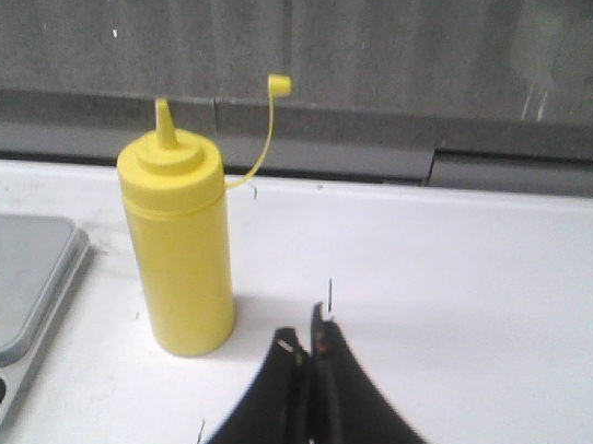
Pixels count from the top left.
[request] What's the camera's distance to pixel (228, 435) in metres?
[reply] 0.074
[request] dist pixel (346, 74) to pixel (164, 151) in metres?
[reply] 0.316
[request] depth from camera for pixel (346, 74)
(Unit: metres)
[reply] 0.571
